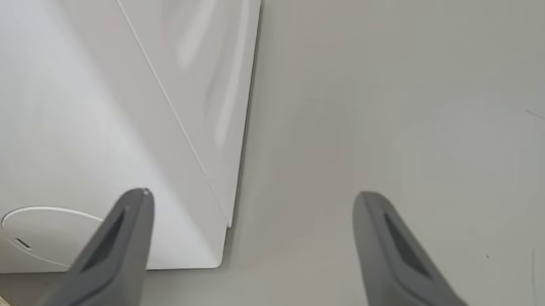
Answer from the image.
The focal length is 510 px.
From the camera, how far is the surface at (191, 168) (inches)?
14.5 in.
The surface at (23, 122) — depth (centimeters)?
27.9 cm.
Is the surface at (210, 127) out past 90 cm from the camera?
No.
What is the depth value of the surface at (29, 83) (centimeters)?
25.4 cm.
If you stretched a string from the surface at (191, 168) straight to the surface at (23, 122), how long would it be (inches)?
4.9 in.
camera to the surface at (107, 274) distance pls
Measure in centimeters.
8.4 cm.
